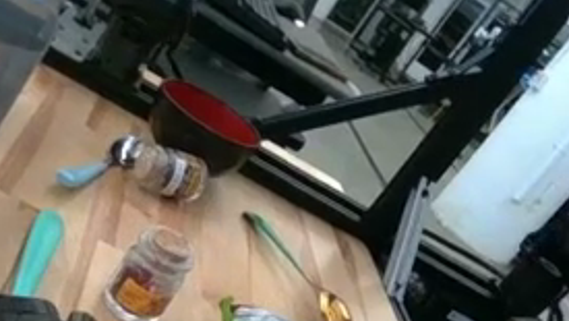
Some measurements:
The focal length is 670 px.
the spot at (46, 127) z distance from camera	581 mm
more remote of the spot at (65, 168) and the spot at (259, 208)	the spot at (259, 208)
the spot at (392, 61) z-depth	3954 mm
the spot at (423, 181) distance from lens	808 mm
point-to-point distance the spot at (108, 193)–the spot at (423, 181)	403 mm
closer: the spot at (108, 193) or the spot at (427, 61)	the spot at (108, 193)
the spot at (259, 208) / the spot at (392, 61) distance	3343 mm
